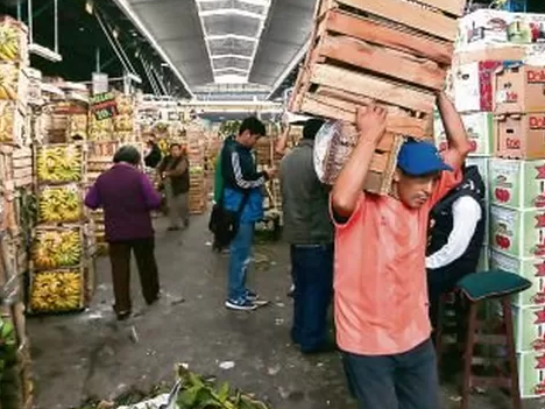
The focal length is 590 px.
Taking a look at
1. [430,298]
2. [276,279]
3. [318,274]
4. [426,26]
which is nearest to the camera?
[426,26]

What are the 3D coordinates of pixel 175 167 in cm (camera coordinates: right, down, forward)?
(-222, -87, 1444)

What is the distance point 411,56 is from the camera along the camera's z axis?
2.76m

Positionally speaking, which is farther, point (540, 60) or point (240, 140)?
point (240, 140)

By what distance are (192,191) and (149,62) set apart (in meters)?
12.0

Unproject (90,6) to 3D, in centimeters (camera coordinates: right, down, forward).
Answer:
(-435, -483, 1548)

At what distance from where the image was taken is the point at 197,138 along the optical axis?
19.3m

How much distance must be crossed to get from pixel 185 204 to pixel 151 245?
7402 mm

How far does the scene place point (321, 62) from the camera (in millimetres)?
2739

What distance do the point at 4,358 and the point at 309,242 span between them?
9.29 ft

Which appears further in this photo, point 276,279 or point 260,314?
point 276,279

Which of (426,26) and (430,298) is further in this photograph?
(430,298)

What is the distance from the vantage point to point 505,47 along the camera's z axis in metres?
5.55

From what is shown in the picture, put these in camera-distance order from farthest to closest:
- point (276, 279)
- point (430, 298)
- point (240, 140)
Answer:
1. point (276, 279)
2. point (240, 140)
3. point (430, 298)

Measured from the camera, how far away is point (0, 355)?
14.3 ft

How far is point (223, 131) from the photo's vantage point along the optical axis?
20630 millimetres

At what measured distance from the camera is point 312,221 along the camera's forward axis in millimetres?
5990

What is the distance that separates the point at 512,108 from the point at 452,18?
221cm

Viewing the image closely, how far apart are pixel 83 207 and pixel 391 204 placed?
6212mm

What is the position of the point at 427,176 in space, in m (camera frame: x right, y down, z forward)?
(0.78, -0.14, 2.86)

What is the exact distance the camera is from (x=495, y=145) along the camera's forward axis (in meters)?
5.03

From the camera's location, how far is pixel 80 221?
8.12 m

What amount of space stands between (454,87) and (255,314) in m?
3.72
